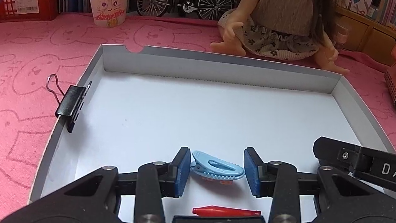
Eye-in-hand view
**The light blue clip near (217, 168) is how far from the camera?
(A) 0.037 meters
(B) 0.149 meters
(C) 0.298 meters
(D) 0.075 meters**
B

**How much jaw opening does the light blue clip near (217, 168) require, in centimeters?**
1.5 centimeters

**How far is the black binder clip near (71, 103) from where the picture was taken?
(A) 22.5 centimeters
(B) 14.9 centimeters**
B

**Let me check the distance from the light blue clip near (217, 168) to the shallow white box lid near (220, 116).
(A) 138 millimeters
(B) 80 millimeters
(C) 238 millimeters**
B

